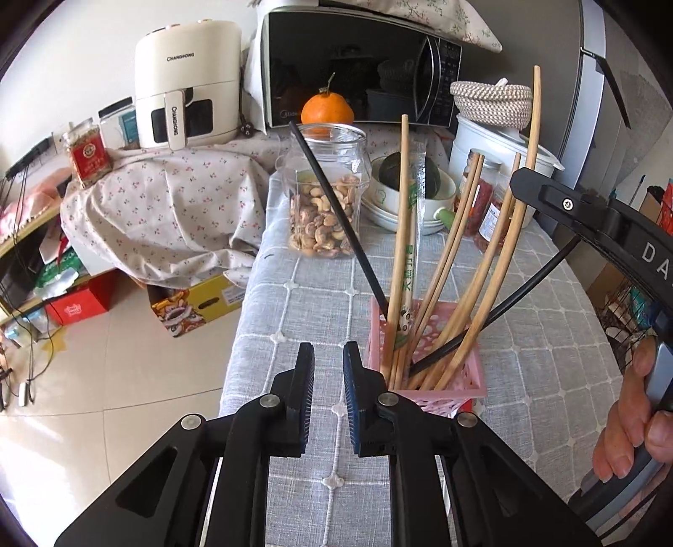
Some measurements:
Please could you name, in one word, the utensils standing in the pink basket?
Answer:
Chopsticks
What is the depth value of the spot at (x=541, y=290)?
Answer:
About 33.1 centimeters
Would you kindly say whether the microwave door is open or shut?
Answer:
Shut
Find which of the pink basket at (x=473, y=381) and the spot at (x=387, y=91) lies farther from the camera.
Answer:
The spot at (x=387, y=91)
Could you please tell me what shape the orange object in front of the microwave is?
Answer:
It is round, with a small stem on top.
